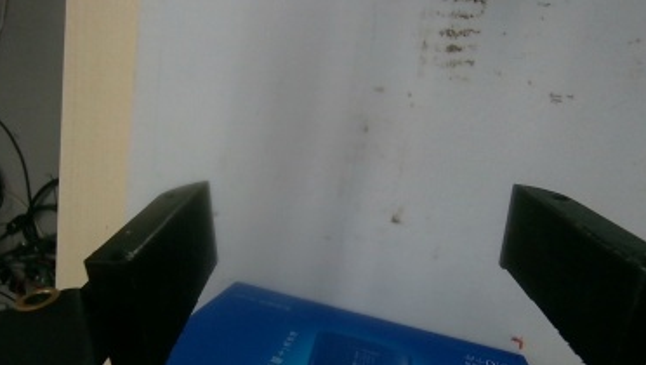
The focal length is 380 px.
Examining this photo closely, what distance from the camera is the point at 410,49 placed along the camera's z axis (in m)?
0.285

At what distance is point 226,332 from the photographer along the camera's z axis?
253 millimetres

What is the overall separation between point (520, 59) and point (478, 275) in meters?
0.163

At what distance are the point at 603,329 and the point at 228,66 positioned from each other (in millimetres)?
303

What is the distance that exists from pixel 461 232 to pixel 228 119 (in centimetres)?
21.0

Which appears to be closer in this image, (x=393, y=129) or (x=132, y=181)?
(x=393, y=129)

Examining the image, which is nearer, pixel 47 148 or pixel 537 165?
pixel 537 165

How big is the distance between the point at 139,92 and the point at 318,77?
0.162 m

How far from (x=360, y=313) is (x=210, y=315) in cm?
12.1

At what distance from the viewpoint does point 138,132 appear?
338mm

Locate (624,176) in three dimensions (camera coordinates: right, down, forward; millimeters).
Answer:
(213, -4, 266)

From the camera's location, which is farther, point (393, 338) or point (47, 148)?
point (47, 148)

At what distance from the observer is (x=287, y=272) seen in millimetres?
324

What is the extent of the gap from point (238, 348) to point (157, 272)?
0.619 ft

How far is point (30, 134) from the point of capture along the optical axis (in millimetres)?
1189

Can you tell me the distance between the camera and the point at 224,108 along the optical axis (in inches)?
12.56

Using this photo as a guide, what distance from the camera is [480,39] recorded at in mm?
275

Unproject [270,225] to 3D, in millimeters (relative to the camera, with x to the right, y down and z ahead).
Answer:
(-45, 36, 322)

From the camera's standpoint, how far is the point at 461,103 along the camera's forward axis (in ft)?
0.925

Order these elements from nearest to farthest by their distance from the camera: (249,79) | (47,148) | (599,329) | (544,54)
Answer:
(599,329) < (544,54) < (249,79) < (47,148)

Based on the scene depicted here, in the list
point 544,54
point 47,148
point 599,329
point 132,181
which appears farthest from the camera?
point 47,148

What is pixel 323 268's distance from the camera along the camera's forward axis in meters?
0.317

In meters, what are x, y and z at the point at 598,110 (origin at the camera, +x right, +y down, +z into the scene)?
(0.193, -0.051, 0.265)
